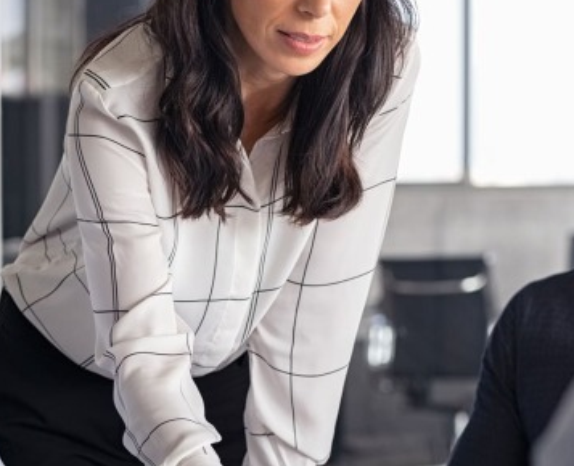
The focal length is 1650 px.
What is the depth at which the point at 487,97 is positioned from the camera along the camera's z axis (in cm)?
417

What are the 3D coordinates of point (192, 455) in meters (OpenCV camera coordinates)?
(-0.11, 0.26, 1.91)

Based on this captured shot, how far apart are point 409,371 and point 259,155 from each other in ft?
7.26

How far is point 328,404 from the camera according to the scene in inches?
90.2

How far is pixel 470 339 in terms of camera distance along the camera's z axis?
14.3 ft

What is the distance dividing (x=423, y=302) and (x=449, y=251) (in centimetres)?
16

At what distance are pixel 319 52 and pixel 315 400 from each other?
478mm

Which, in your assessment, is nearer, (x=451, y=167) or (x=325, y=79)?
(x=325, y=79)

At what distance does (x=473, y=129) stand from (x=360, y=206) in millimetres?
1939

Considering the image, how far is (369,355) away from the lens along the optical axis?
176 inches

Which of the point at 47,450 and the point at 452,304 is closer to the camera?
the point at 47,450

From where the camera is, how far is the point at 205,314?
230cm

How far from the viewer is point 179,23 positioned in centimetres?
223

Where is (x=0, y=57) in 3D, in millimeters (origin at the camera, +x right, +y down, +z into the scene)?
(-781, -481, 4511)

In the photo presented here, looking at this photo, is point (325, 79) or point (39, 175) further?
point (39, 175)

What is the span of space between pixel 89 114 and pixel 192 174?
0.16 m

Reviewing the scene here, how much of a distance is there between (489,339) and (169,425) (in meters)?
0.72

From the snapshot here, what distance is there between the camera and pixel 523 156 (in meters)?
4.18

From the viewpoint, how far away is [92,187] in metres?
2.12

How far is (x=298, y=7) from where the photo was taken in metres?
2.15

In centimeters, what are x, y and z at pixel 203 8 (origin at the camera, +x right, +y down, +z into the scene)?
(-11, -31, 227)
